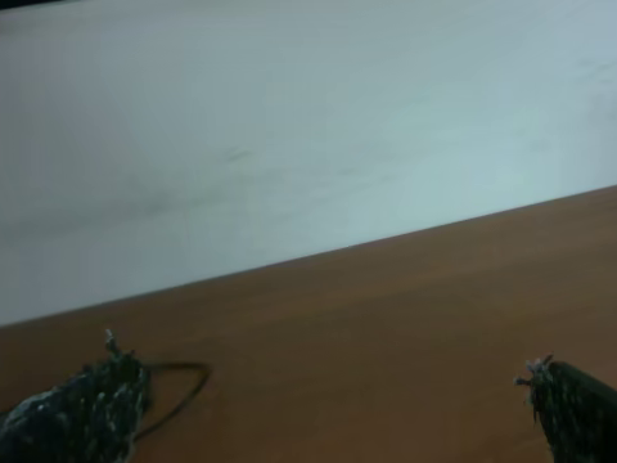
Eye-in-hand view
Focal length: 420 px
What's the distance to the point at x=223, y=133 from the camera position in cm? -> about 56.6 centimetres
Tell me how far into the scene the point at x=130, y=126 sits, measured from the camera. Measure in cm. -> about 55.4 centimetres
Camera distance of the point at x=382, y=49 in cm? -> about 53.8 centimetres
